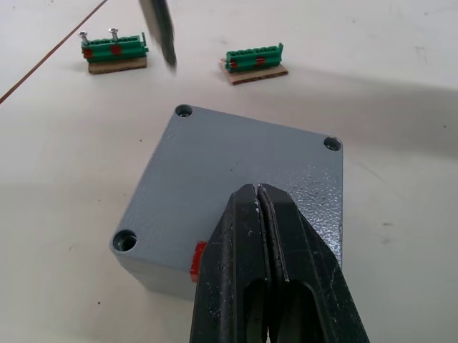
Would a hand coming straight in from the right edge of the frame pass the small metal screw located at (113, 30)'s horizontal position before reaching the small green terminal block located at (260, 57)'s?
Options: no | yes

no

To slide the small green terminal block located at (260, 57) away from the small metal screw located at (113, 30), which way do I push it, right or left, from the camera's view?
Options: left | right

right

